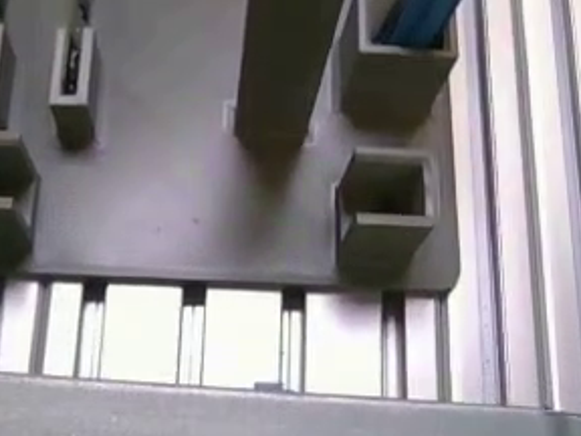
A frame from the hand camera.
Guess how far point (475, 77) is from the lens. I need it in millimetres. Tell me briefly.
Measured from the camera, point (475, 77) is 370 millimetres away.
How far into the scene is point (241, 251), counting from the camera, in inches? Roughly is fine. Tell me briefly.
Relative to the camera, point (241, 251) sits at a depth of 12 inches.
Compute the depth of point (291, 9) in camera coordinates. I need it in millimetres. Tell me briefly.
Looking through the camera, point (291, 9) is about 256 millimetres away.
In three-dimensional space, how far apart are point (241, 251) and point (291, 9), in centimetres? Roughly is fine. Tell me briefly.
The real-world distance between point (241, 251) and point (291, 9) is approximately 10 centimetres.
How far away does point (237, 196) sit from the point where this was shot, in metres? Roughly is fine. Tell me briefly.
Point (237, 196) sits 0.33 metres from the camera.
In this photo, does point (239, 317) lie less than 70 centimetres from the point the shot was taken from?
Yes
